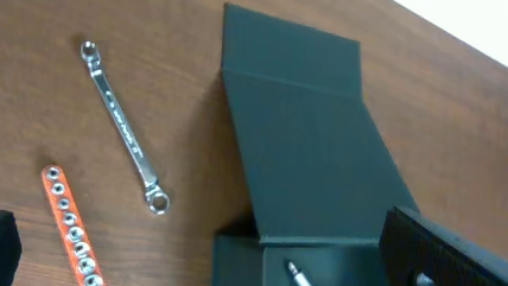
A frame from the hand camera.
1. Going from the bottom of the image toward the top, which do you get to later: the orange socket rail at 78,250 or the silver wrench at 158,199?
The silver wrench.
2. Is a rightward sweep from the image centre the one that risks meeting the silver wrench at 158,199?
No.
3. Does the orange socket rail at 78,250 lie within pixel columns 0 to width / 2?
Yes.
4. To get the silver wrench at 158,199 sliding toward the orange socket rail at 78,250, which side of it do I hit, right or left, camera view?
Right.
